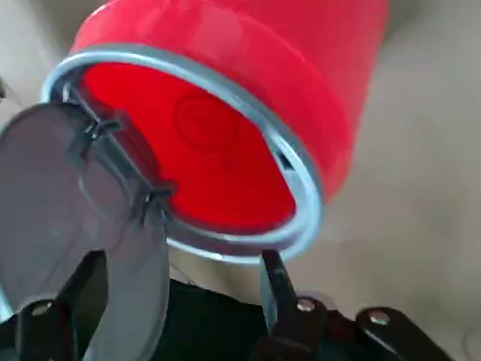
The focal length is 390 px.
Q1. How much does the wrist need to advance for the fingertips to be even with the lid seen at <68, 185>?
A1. 6.1 centimeters more.

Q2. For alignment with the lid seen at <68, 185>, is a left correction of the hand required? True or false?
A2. true

